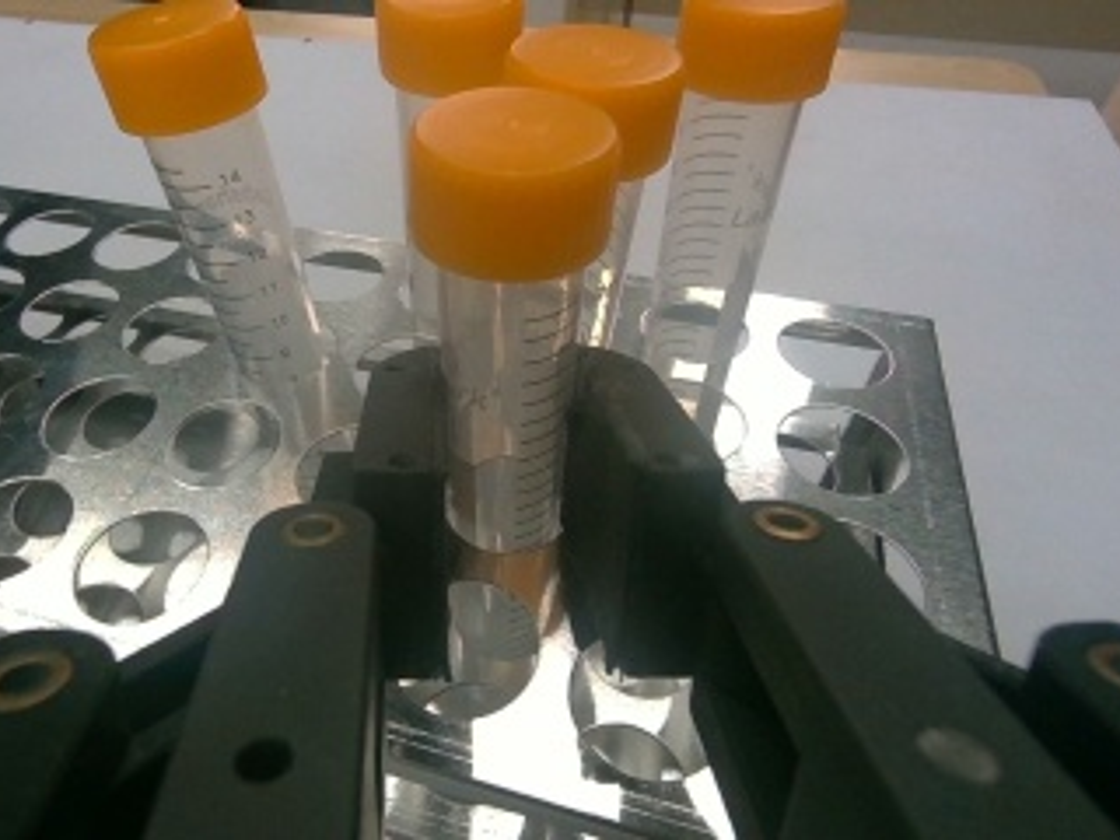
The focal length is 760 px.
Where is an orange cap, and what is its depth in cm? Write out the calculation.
Position in the image: (176, 61)
Edge pixels: (108, 86), (252, 45)
Size in the image = √((252 - 108)² + (86 - 45)²) = 150 px
True size ≈ 1.9 cm
Depth = focal length × true size / size in the image = 760 × 1.9 / 150 = 9.6 cm
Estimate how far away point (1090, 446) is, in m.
0.210
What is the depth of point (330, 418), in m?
0.125
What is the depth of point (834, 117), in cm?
35.2
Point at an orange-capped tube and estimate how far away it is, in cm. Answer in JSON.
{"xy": [614, 64], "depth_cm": 8.3}
